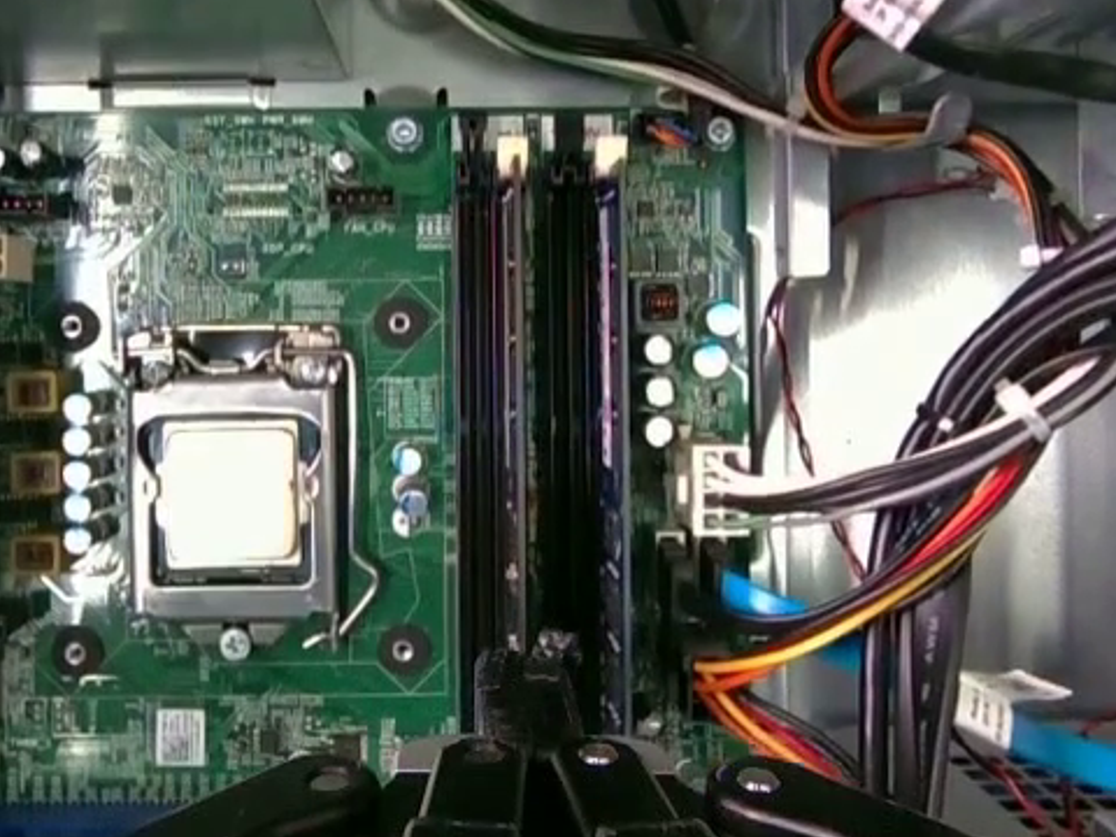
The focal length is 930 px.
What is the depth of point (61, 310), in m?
0.211
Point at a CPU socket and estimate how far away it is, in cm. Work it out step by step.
Position in the image: (240, 410)
Opposite edges: (240, 328), (240, 621)
Apparent span = 621 - 328 = 293 px
Actual span ≈ 6.6 cm
Depth = focal length · actual span / apparent span = 930 · 6.6 / 293 = 20.9 cm
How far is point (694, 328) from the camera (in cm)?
21.0
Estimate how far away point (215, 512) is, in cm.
20.6
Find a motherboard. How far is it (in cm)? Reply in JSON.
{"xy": [161, 438], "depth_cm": 20.7}
